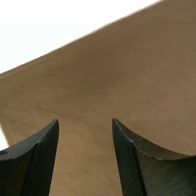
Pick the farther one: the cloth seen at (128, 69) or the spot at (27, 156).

the cloth seen at (128, 69)

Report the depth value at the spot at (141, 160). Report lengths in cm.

Estimated at 7.2 centimeters.

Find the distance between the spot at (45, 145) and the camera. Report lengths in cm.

Maybe 9.9 centimeters.

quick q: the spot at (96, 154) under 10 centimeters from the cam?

Nope

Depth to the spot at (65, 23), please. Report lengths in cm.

Depth: 26.0 centimeters.

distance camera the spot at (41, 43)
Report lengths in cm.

25.8 centimeters or so.

